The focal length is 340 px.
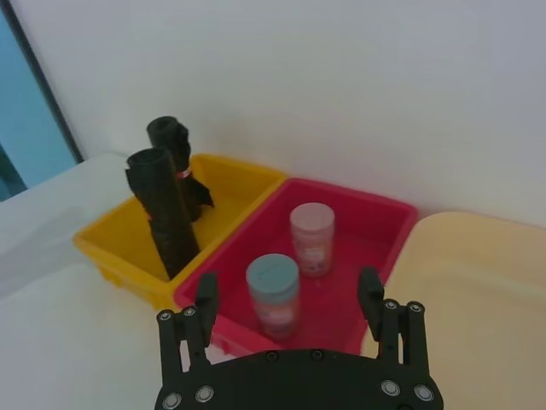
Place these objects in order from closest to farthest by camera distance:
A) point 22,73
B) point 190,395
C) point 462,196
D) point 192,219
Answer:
point 190,395 < point 462,196 < point 192,219 < point 22,73

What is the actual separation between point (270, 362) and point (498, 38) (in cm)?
31.8

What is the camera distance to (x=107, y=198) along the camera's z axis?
602mm

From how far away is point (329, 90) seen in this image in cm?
39.4

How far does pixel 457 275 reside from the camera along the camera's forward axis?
0.39m

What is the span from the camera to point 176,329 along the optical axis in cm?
14.3

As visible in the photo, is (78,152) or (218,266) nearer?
(218,266)

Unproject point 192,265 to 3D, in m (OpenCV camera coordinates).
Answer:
(-0.086, 0.063, 0.352)

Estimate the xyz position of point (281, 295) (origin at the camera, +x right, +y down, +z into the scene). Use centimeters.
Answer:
(0.6, 8.1, 30.2)

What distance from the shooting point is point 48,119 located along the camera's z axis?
84.6 centimetres

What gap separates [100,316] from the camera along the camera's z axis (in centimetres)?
39.8

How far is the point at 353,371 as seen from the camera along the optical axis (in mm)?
106

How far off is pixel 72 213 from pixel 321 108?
0.46 meters

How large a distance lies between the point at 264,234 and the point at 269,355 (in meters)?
0.32

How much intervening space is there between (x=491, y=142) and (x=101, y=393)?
459mm

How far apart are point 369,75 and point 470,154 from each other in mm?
132

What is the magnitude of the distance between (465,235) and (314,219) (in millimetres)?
170

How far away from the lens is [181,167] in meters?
0.46

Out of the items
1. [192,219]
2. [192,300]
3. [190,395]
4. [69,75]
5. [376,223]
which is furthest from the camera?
[69,75]

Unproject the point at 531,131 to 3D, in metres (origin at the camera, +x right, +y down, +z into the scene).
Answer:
(0.232, -0.066, 0.301)

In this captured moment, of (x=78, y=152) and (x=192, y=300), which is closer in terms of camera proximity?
(x=192, y=300)

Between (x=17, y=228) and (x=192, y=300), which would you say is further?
(x=17, y=228)

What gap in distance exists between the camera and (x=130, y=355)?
14.04 inches
